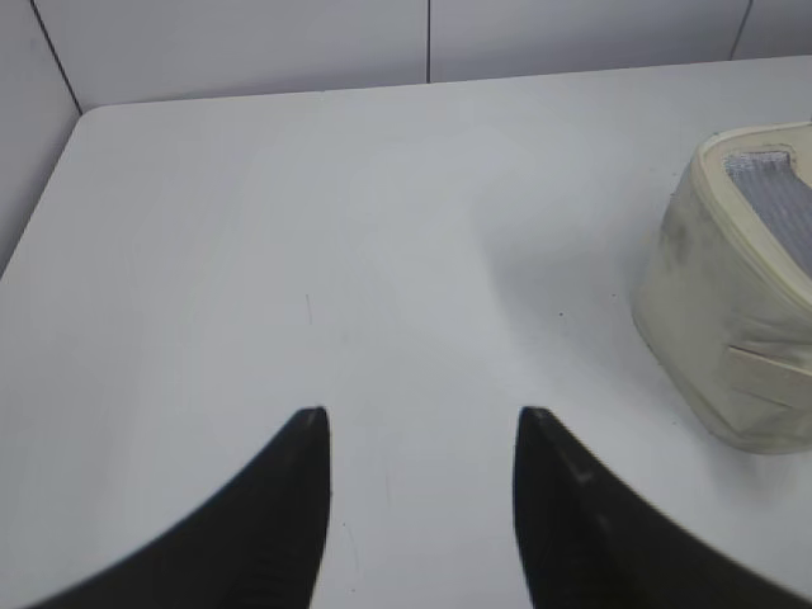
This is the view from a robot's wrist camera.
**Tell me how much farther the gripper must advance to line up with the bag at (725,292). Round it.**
23 centimeters

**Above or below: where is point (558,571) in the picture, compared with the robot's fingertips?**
below

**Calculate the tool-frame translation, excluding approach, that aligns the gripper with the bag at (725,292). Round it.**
17 centimeters to the right / 5 centimeters down

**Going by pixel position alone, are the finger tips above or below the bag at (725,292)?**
below

